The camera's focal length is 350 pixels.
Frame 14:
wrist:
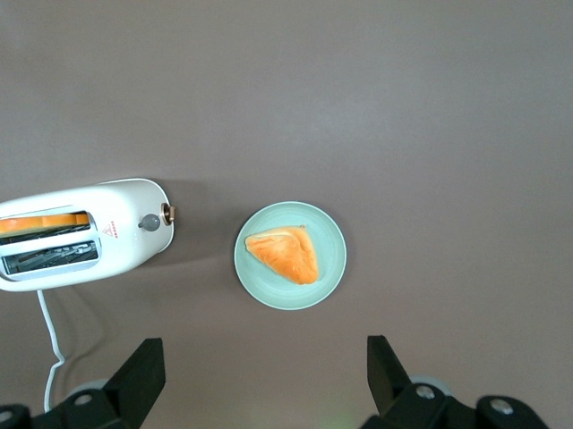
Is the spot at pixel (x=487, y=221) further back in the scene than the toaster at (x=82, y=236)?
yep

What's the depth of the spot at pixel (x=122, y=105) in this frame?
The depth is 59.1 cm.

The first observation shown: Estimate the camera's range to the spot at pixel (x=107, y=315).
Roughly 64.5 cm from the viewpoint.

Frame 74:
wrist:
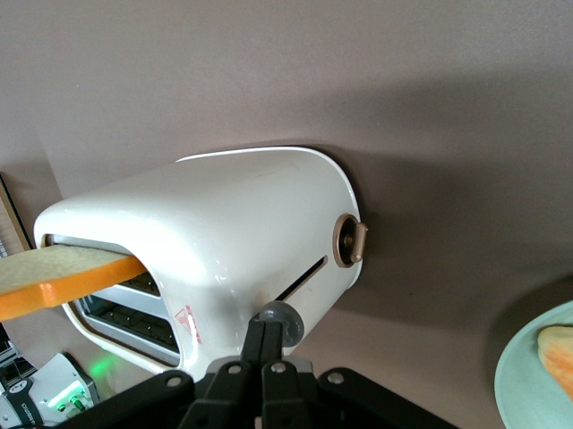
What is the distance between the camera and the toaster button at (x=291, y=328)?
Maybe 15.9 cm.

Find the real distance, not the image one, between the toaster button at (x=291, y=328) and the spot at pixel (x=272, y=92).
The distance is about 20.8 cm.

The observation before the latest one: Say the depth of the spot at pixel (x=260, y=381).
Somewhere near 67.3 cm.

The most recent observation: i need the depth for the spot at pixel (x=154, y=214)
Close to 18.3 cm.

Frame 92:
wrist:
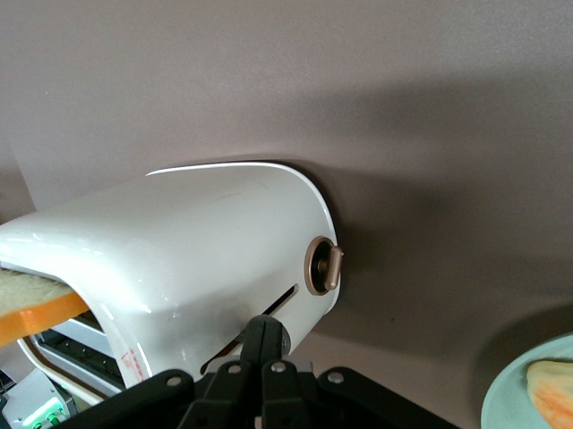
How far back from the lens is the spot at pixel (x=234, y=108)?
Somewhere near 28.0 cm.

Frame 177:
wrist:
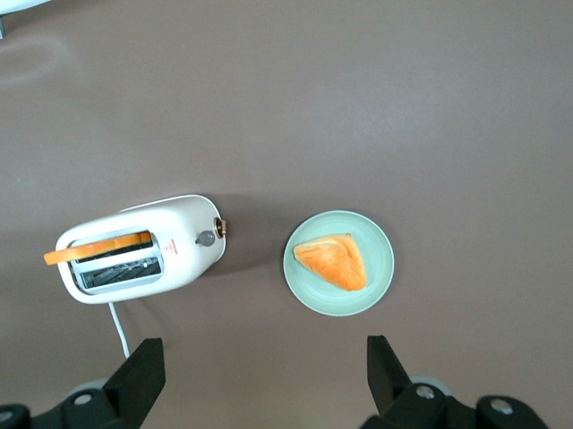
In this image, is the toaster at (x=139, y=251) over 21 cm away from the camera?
yep

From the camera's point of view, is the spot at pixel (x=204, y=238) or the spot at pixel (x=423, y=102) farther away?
My answer is the spot at pixel (x=423, y=102).

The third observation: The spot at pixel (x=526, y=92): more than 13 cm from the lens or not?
yep

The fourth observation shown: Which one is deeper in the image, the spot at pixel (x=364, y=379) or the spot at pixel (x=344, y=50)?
Farther: the spot at pixel (x=364, y=379)

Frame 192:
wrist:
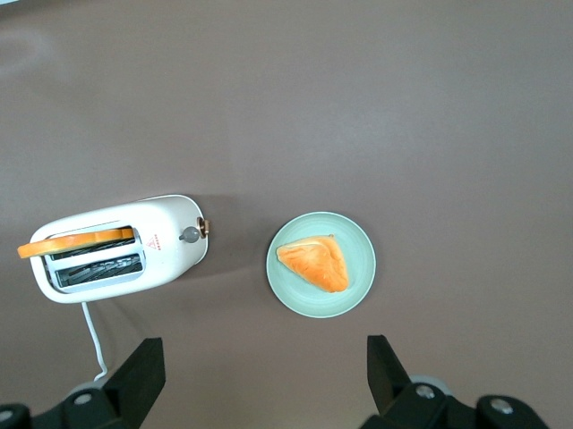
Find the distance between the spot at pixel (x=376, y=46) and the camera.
Somewhere near 61.3 cm.

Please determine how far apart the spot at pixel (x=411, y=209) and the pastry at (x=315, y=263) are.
About 20.6 cm, straight-line.

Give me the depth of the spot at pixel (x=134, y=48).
I'd say 61.9 cm.

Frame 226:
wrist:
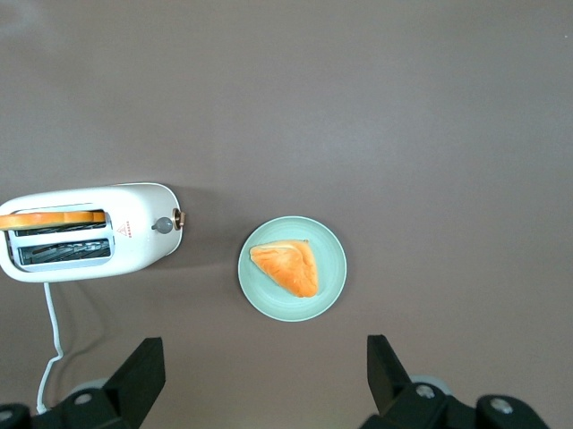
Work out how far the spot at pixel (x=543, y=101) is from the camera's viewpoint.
The depth is 63.7 cm.

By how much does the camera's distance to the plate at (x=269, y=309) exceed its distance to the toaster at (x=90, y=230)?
Looks like 16.3 cm.

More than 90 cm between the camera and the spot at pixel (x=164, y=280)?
nope

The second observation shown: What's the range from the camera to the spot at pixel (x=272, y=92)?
About 29.4 cm from the camera.

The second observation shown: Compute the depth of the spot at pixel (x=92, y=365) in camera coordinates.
Maybe 85.5 cm.

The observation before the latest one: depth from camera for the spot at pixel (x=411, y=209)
That's 64.1 cm.

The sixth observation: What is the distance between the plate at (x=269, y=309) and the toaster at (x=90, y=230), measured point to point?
33.3 cm

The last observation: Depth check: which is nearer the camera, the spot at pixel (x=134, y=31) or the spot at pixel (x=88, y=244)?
The spot at pixel (x=88, y=244).

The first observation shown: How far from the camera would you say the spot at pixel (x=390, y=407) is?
Roughly 9.4 cm from the viewpoint.

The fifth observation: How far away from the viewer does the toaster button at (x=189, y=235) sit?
Close to 50.3 cm.

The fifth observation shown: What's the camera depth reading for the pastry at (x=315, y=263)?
Maybe 61.2 cm.

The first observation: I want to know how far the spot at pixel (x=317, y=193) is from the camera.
62.2 cm or so.

